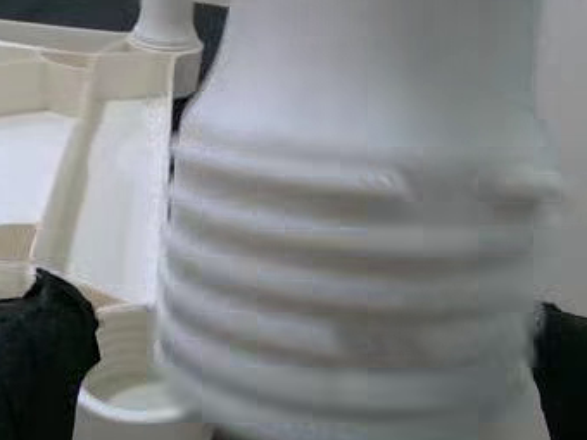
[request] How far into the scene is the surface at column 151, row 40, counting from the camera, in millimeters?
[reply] 476 millimeters
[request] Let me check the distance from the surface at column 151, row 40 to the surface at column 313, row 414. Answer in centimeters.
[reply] 43.1 centimeters
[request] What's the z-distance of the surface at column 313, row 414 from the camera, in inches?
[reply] 3.2 inches
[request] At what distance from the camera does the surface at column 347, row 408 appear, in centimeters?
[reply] 8.2 centimeters
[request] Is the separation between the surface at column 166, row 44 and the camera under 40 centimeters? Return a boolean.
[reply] False
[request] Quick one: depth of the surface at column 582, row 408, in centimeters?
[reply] 8.7 centimeters
